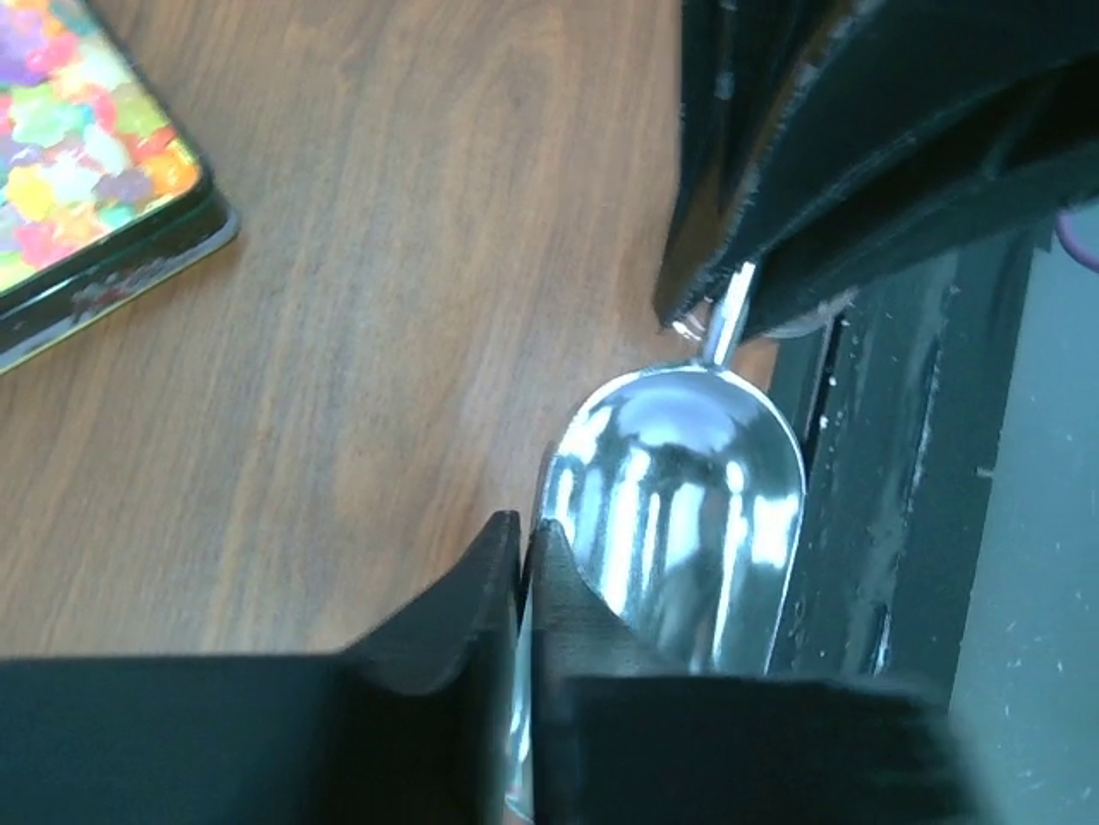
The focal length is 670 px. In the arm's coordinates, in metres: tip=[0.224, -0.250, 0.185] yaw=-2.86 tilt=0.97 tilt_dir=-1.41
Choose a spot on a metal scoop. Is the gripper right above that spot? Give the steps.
Metal scoop: pixel (673, 485)
Where the gripper would land: (474, 511)
Gap right in the picture ≈ 0.029 m
Gap up in the picture ≈ 0.009 m
Picture right, in the arm's axes = (cos(yaw), sin(yaw)) = (cos(-2.86), sin(-2.86)) = (-0.961, -0.278)
Picture up, in the arm's axes = (-sin(yaw), cos(yaw)) = (0.278, -0.961)
Move = gap right * picture right + gap up * picture up = 0.029 * (-0.961, -0.278) + 0.009 * (0.278, -0.961) = (-0.025, -0.017) m
Goal = tip + move = (0.224, -0.250) + (-0.025, -0.017) = (0.199, -0.267) m
Length of the move = sqrt((-0.025)^2 + (-0.017)^2) = 0.030 m
Lined up (within 0.02 m)? 0.030 >= 0.02, so no
